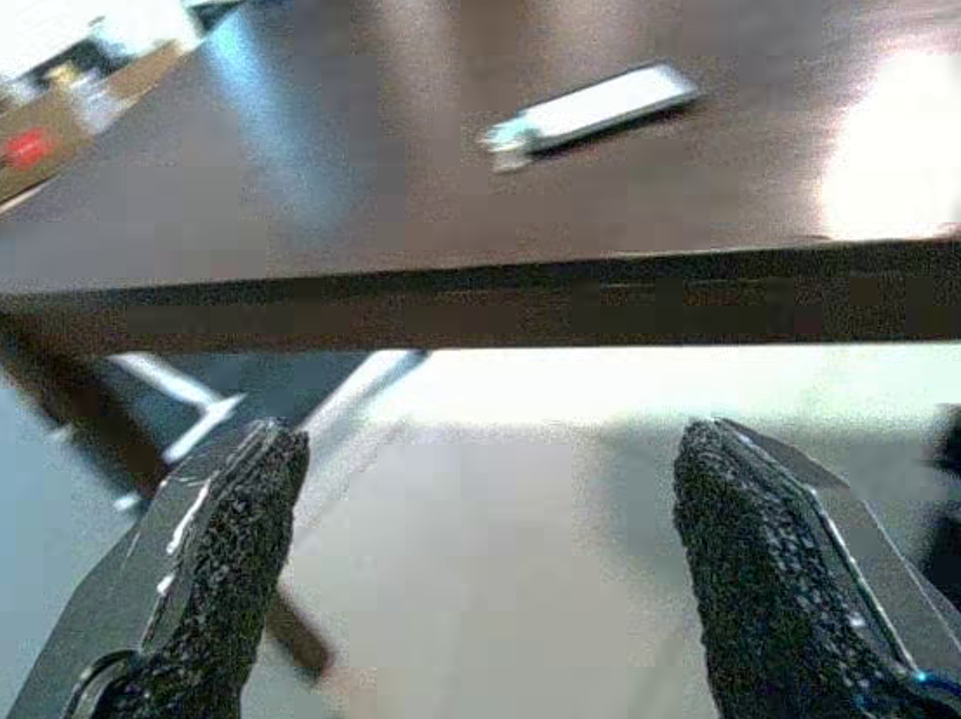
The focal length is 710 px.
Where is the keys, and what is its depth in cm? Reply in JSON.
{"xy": [595, 106], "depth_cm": 37.6}
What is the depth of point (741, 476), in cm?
9.1
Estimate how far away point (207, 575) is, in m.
0.08
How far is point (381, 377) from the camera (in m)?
1.36
